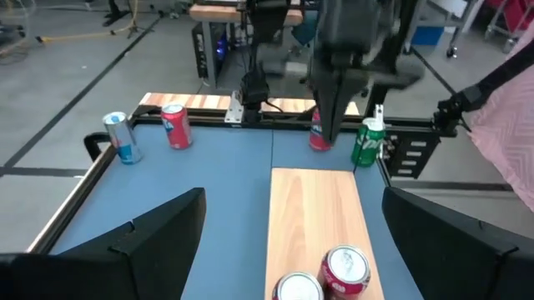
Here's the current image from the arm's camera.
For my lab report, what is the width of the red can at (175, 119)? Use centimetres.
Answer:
~6.3 centimetres
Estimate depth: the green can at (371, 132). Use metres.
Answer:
~0.653 metres
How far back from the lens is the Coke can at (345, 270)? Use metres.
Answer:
~0.356 metres
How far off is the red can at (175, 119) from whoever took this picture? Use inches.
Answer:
~27.7 inches
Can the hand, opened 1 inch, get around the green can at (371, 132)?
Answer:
no
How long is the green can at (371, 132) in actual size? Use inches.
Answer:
~5.2 inches
